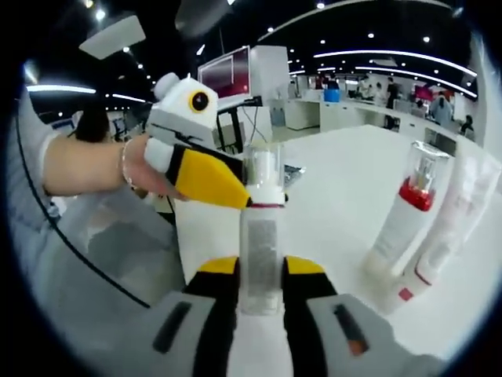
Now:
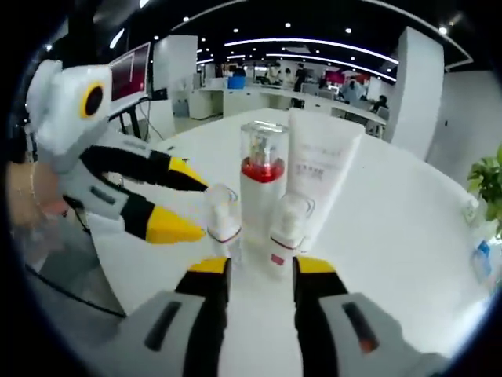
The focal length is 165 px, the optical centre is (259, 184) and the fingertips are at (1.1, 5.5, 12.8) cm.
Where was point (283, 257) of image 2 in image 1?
[414, 292]
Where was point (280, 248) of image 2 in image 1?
[418, 282]
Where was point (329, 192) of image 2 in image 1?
[469, 227]
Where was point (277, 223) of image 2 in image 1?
[428, 254]
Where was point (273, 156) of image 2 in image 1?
[432, 182]
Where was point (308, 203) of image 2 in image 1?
[457, 236]
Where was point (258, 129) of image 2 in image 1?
[424, 152]
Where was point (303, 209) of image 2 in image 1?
[453, 243]
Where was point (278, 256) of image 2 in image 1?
[410, 291]
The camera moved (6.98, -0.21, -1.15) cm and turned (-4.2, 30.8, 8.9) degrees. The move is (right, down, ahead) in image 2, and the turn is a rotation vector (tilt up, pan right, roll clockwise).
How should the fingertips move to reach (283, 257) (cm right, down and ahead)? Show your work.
Same point in image 1: (414, 292)
Lens distortion: too large to triangulate
Depth ≈ 15.2 cm
Right of the camera ≈ 2.4 cm
Down from the camera ≈ 7.2 cm
Offset = (right, down, depth) - fingertips = (2.4, 7.2, 15.2) - (1.1, 5.5, 12.8) = (1.3, 1.7, 2.4) cm
Would closing now pinch that exact spot? no
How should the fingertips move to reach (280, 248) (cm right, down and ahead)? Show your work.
Same point in image 1: (418, 282)
Lens distortion: too large to triangulate
Depth ≈ 14.7 cm
Right of the camera ≈ 2.0 cm
Down from the camera ≈ 6.0 cm
Offset = (right, down, depth) - fingertips = (2.0, 6.0, 14.7) - (1.1, 5.5, 12.8) = (0.9, 0.5, 1.9) cm
Would closing now pinch that exact spot? no
